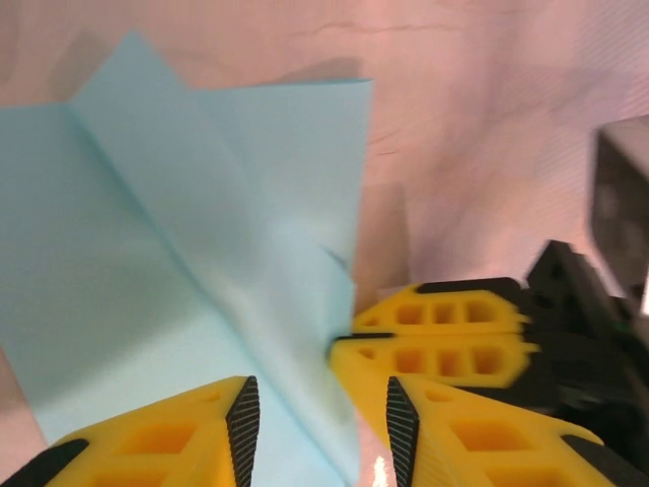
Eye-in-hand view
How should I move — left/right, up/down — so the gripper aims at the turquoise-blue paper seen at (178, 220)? 3.2 centimeters left, then 3.8 centimeters up
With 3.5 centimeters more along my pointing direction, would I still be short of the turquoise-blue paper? no
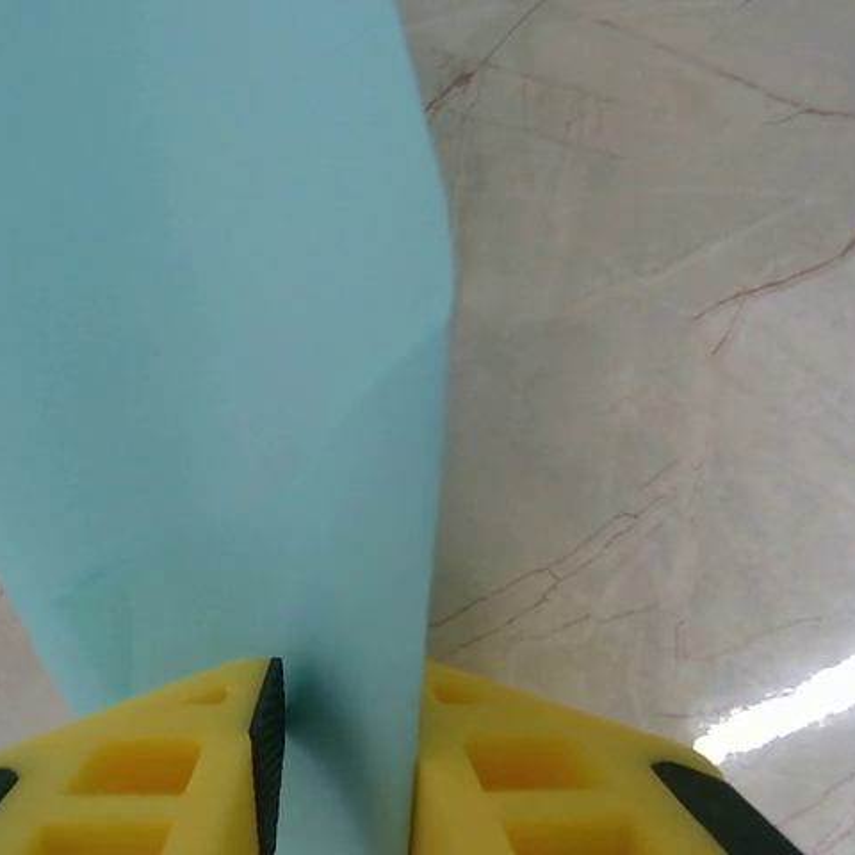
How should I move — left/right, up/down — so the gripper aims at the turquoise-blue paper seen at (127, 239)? 3.0 centimeters left, then 5.2 centimeters up
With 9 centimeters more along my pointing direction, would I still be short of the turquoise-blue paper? no
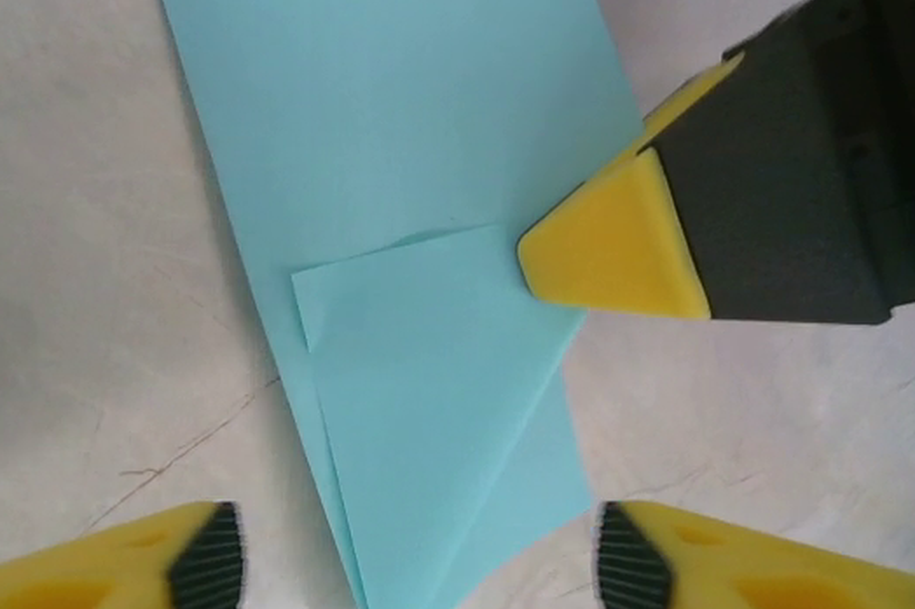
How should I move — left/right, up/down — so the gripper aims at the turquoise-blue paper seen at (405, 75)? 0.2 centimeters left, then 4.1 centimeters up
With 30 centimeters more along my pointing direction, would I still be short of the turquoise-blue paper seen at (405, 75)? no
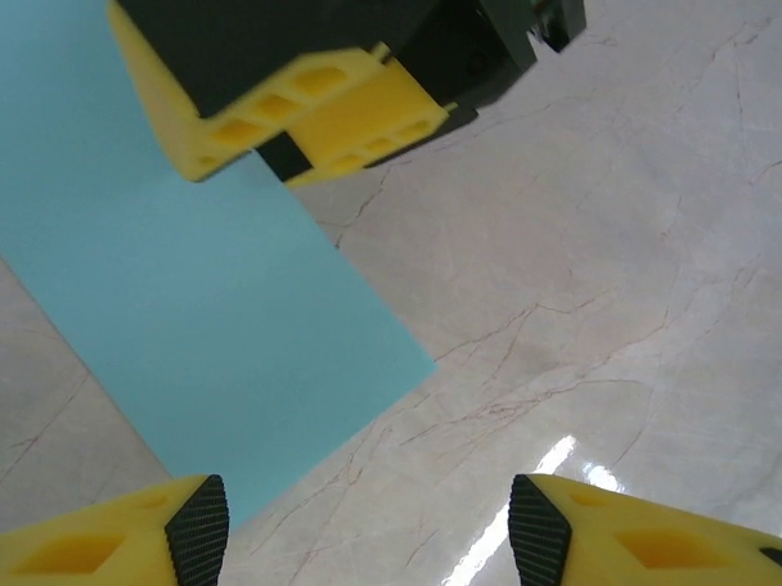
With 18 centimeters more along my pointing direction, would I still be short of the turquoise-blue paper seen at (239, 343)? no
